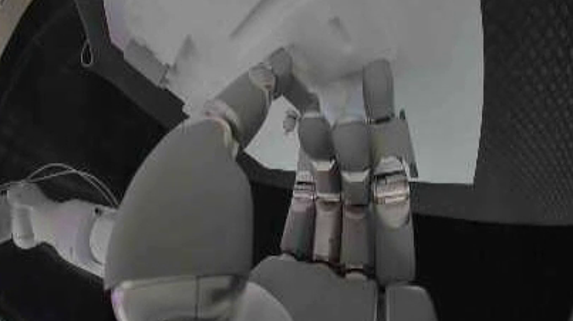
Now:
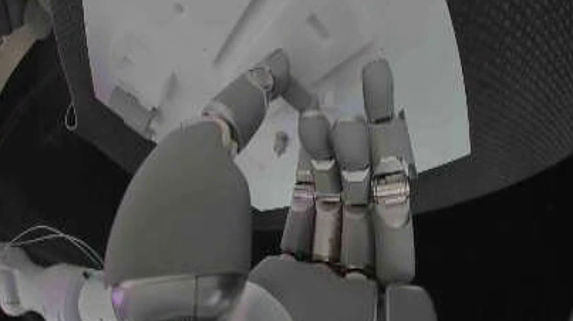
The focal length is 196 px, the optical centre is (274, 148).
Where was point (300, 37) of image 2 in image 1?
[321, 35]
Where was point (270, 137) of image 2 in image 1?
[281, 114]
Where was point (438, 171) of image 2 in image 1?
[438, 186]
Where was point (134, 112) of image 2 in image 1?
[149, 64]
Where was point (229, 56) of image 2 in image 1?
[246, 32]
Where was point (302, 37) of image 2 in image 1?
[322, 36]
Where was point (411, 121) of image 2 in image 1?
[421, 137]
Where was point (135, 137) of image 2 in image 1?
[151, 84]
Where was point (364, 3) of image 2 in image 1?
[395, 18]
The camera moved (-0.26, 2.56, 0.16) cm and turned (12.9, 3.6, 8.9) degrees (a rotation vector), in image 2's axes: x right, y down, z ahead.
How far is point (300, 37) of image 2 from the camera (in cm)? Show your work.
Same point in image 1: (321, 35)
Lens distortion: too large to triangulate
Estimated depth ≈ 11.9 cm
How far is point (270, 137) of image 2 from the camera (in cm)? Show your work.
Same point in image 1: (281, 114)
Lens distortion: too large to triangulate
Estimated depth ≈ 21.6 cm
